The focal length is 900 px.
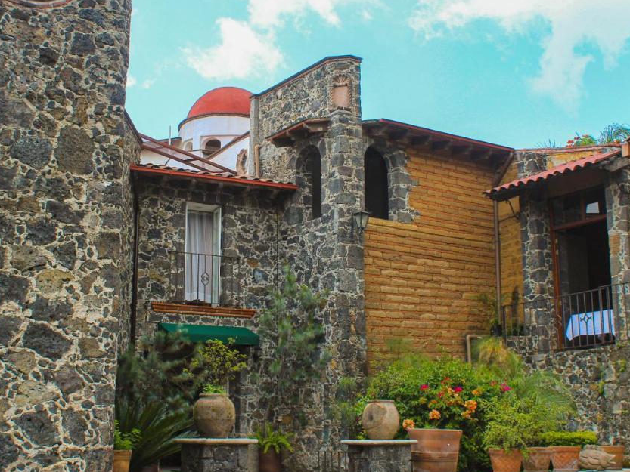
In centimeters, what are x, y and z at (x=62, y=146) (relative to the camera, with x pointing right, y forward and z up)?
(-251, 877, 89)

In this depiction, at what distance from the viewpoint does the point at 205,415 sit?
997cm

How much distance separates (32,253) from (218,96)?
2126cm

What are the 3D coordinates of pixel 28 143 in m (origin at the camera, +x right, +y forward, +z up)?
(-2.81, 8.61, 0.91)

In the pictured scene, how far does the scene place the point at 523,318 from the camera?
56.8 ft

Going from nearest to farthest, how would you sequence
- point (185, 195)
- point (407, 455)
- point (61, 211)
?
point (61, 211)
point (407, 455)
point (185, 195)

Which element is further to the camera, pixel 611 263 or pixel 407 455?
pixel 611 263

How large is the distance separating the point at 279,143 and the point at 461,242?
4.14 meters

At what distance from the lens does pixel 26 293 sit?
836 cm

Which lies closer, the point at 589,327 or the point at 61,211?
the point at 61,211

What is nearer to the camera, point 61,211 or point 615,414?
point 61,211

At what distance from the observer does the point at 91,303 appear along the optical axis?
8.68m

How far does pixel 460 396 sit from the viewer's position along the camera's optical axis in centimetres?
1240

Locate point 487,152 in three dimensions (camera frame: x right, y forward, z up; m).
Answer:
(3.46, 18.22, 1.69)

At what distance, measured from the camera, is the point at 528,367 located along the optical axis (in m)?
16.6

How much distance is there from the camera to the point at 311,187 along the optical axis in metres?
17.3

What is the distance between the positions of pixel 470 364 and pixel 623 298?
106 inches

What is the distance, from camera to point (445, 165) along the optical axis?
59.5 ft

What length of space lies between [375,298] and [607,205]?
170 inches

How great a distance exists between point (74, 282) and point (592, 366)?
989 centimetres

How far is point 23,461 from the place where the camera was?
8.08m

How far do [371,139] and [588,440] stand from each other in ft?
21.6

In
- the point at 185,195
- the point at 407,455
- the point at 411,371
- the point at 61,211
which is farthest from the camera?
the point at 185,195
